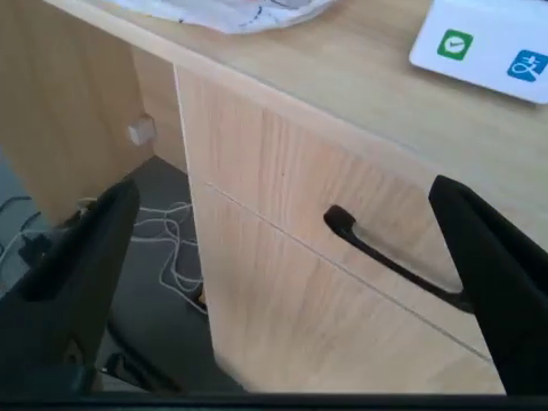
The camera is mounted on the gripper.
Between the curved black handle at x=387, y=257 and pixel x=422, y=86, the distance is 12 centimetres.
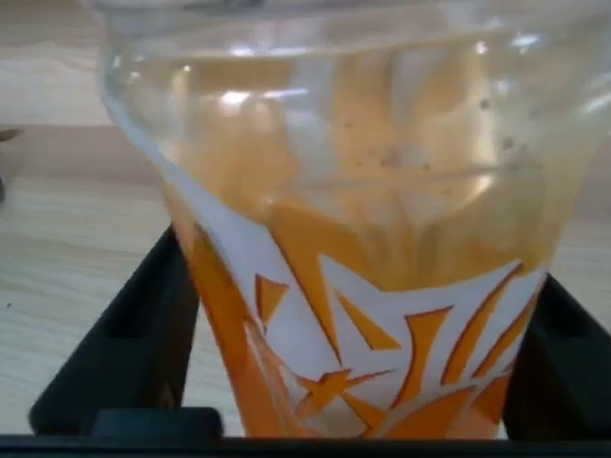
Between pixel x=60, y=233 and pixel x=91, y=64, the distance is 24 centimetres.
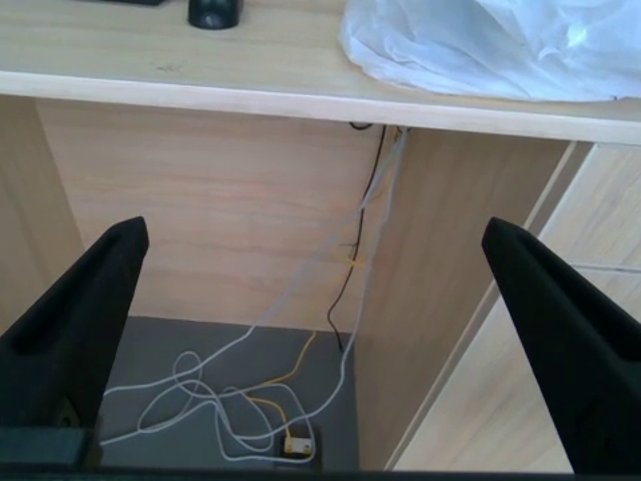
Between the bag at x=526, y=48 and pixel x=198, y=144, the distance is 71 centimetres.
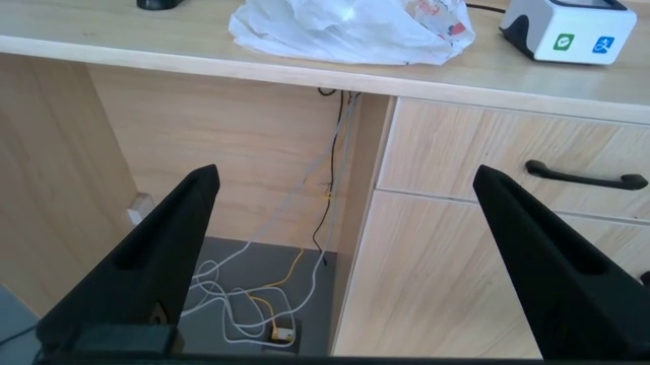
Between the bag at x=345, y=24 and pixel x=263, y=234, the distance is 106 centimetres.
